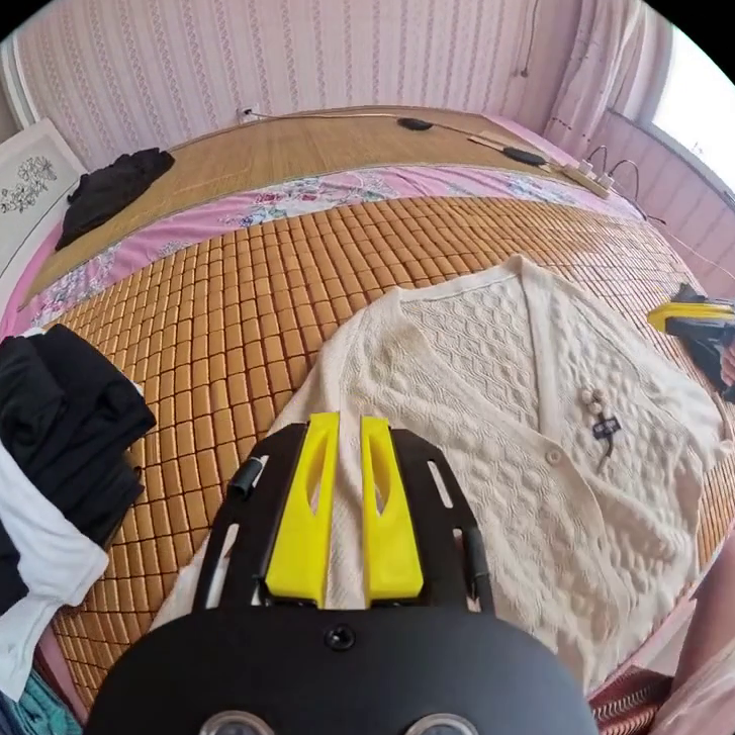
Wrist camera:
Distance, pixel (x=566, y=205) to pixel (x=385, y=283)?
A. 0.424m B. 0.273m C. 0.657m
C.
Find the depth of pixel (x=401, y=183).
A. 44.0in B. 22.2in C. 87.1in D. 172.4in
B.
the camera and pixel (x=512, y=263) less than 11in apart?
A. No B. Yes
A.
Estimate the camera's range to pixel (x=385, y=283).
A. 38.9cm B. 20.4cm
A.
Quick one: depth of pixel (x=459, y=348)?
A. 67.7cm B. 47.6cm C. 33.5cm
C.
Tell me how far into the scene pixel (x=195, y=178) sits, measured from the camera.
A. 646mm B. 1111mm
A.
